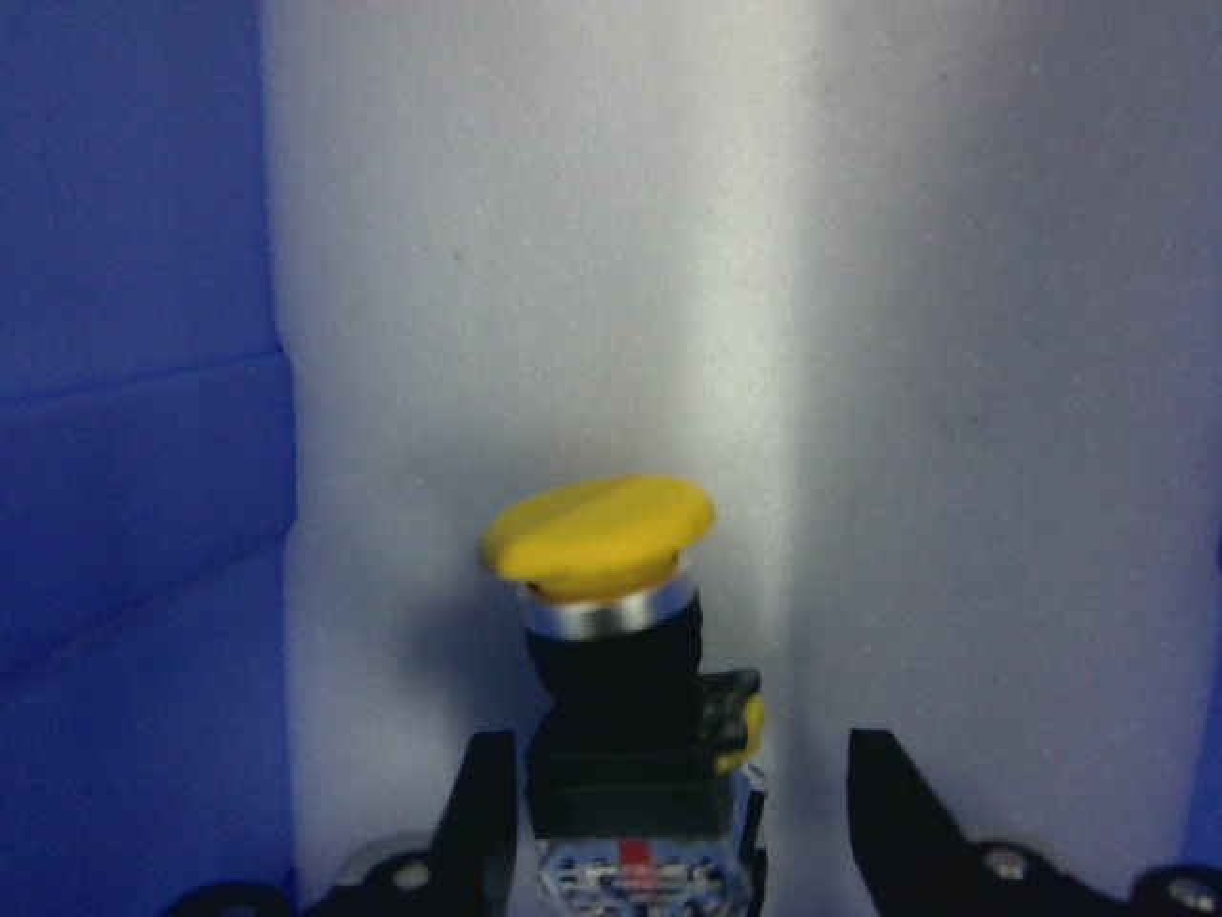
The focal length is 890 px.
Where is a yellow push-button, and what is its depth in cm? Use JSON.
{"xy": [608, 535], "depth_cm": 13.9}
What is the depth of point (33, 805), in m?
0.11
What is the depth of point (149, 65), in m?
0.13
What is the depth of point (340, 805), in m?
0.18
